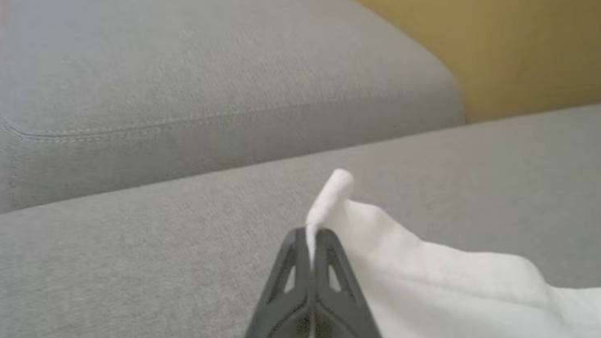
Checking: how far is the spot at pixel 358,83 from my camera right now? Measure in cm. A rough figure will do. 46 cm
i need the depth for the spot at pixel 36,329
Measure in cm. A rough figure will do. 16 cm
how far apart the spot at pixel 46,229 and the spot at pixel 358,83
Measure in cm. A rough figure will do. 34 cm
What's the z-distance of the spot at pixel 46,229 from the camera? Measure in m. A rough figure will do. 0.22 m
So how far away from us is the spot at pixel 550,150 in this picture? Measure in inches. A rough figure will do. 12 in
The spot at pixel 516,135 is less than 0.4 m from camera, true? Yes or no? Yes
